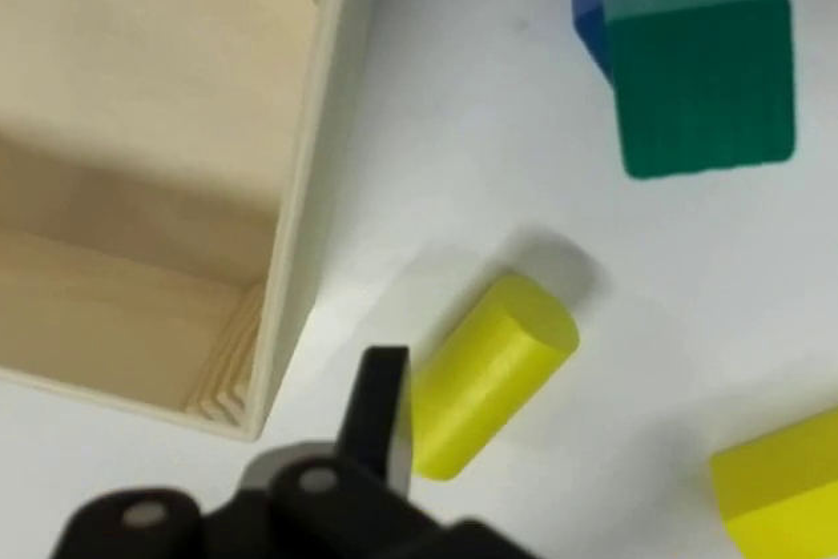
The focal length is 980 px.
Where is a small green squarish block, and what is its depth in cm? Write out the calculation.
Location: (701, 25)
Edges: (612, 80), (791, 57)
Size in pixels = √((791 − 612)² + (80 − 57)²) = 180 px
Physical size ≈ 2.9 cm
Distance = focal length × physical size / size in pixels = 980 × 2.9 / 180 = 15.8 cm
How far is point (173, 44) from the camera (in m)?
0.26
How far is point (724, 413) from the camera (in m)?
0.31
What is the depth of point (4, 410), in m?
0.33
